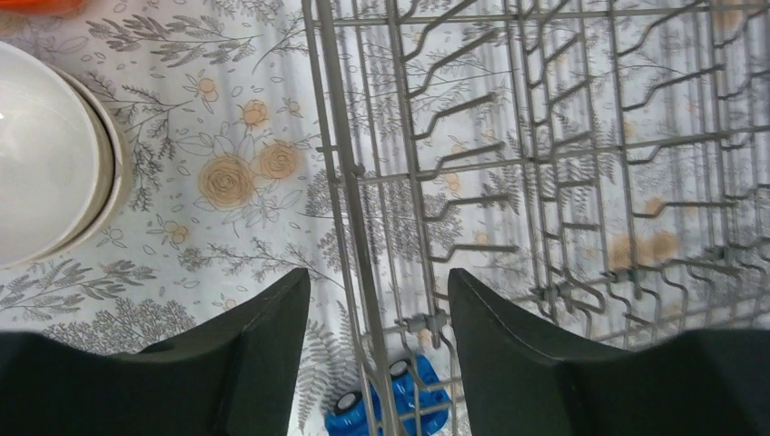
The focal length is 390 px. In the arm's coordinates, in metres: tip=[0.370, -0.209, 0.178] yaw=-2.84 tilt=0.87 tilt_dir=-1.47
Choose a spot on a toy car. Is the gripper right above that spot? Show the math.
Toy car: pixel (346, 418)
Where the gripper would land: (336, 240)
Offset right in the image ~ 0.006 m
Offset up in the image ~ -0.134 m
Image right, in the arm's axes = (cos(yaw), sin(yaw)) = (cos(-2.84), sin(-2.84)) = (-0.955, -0.297)
Image up, in the arm's axes = (-sin(yaw), cos(yaw)) = (0.297, -0.955)
Move = offset right * image right + offset up * image up = 0.006 * (-0.955, -0.297) + (-0.134) * (0.297, -0.955) = (-0.046, 0.126) m
New position = tip + move = (0.370, -0.209) + (-0.046, 0.126) = (0.324, -0.083) m
Length of the move = sqrt((-0.046)**2 + 0.126**2) = 0.134 m
Lined up (within 0.02 m)? 0.134 >= 0.02, so no
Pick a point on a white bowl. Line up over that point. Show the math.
White bowl: pixel (57, 167)
Where the gripper would land: (336, 240)
Offset right in the image ~ -0.177 m
Offset up in the image ~ 0.049 m
Image right, in the arm's axes = (cos(yaw), sin(yaw)) = (cos(-2.84), sin(-2.84)) = (-0.955, -0.297)
Image up, in the arm's axes = (-sin(yaw), cos(yaw)) = (0.297, -0.955)
Move = offset right * image right + offset up * image up = -0.177 * (-0.955, -0.297) + 0.049 * (0.297, -0.955) = (0.184, 0.006) m
New position = tip + move = (0.370, -0.209) + (0.184, 0.006) = (0.554, -0.203) m
Length of the move = sqrt(0.184**2 + 0.006**2) = 0.184 m
Lined up before moving (within 0.02 m)? 0.184 >= 0.02, so no
